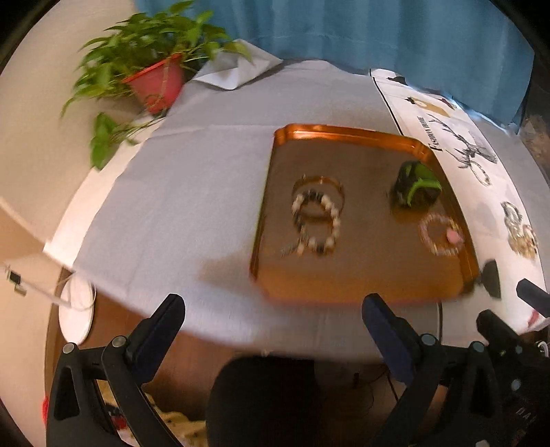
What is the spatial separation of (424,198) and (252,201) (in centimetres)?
20.6

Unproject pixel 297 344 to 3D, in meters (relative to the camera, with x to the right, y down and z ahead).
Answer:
(0.021, 0.096, 0.165)

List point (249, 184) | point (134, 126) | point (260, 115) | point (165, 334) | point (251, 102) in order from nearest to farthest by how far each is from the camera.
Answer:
point (165, 334)
point (249, 184)
point (260, 115)
point (251, 102)
point (134, 126)

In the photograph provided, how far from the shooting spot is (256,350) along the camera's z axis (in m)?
0.173

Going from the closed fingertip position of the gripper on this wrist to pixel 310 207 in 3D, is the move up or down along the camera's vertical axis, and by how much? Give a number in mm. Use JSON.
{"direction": "up", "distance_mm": 64}

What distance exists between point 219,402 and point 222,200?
0.235 metres

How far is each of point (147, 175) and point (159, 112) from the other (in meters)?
0.239

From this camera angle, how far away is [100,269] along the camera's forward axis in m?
0.222

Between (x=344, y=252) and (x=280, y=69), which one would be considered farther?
(x=280, y=69)

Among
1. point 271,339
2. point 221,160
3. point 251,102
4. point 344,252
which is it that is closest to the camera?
point 271,339

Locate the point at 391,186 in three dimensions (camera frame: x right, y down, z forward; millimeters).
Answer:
(151, -60, 236)

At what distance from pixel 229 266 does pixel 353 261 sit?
123mm

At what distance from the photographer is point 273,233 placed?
21.9cm

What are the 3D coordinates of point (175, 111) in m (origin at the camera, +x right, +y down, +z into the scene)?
(-0.236, -0.294, 0.410)

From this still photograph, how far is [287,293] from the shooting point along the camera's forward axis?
0.613ft

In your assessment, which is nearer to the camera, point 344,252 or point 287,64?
point 344,252

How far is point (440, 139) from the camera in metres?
0.284

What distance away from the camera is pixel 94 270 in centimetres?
22.3

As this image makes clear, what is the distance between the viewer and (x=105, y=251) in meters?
0.235

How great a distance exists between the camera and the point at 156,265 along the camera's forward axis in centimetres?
21.6

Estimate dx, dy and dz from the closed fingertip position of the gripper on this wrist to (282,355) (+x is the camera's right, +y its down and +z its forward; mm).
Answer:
(9, 74, 38)

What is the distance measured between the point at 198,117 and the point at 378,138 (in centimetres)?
34.7

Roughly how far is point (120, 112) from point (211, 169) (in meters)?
0.435

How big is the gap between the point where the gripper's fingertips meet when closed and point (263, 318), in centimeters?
6.3

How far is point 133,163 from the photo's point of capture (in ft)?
1.086

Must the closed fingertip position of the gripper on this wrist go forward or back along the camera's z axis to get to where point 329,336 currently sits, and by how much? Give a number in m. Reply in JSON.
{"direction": "forward", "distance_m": 0.033}

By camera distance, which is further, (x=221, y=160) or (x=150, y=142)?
(x=150, y=142)
